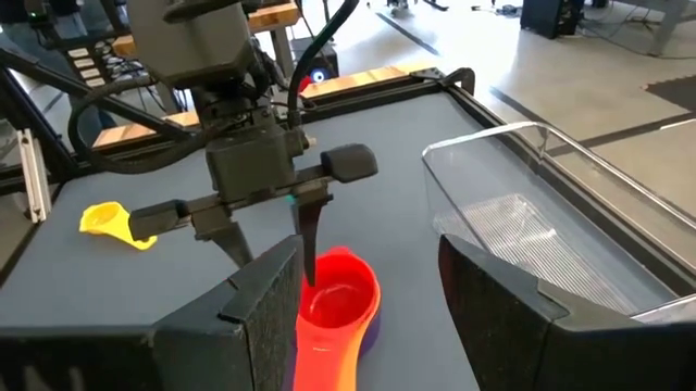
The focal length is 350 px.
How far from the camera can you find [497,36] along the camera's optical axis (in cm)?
387.3

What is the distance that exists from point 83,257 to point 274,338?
1.746ft

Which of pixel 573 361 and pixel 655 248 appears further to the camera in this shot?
pixel 655 248

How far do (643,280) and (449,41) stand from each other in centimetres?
412.4

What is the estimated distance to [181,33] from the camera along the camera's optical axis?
17.7 cm

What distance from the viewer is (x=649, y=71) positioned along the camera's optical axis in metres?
2.827

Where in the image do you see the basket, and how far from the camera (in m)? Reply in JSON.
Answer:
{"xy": [544, 227], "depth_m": 0.413}

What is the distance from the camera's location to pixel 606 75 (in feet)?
9.349

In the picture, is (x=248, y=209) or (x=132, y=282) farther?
(x=248, y=209)

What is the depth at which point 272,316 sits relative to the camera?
0.238 feet

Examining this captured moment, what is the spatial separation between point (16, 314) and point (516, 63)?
12.166 feet

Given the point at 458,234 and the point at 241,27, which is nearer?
the point at 241,27

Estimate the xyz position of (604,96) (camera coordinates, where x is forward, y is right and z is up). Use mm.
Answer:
(2612, 1891, 757)

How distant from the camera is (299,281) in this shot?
96 millimetres

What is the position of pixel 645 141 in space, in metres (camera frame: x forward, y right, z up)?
(2.144, 1.804, 0.345)

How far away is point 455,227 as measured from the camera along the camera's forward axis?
42.8cm

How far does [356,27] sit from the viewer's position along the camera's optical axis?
15.938 feet

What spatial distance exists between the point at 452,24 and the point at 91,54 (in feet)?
13.113
